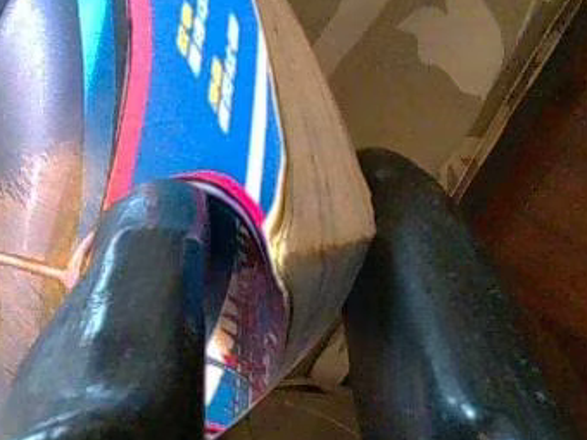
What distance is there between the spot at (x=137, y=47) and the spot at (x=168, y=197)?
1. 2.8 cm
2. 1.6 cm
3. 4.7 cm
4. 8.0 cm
3. 4.7 cm
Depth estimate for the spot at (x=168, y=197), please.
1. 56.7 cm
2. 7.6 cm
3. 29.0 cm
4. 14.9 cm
2. 7.6 cm
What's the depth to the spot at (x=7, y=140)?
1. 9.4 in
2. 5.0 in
2. 5.0 in
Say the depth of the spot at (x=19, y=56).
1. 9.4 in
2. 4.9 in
2. 4.9 in
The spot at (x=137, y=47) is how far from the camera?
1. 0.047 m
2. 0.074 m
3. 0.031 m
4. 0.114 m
4. 0.114 m
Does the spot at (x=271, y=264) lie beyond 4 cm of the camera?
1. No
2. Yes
2. Yes
